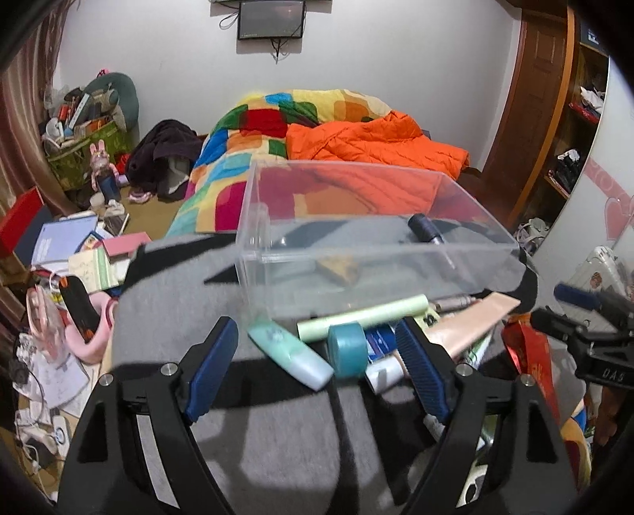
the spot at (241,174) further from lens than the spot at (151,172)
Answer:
Nope.
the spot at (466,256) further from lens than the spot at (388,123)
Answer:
Nope.
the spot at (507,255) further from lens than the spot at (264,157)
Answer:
Nope.
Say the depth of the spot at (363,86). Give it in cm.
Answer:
142.8 cm.
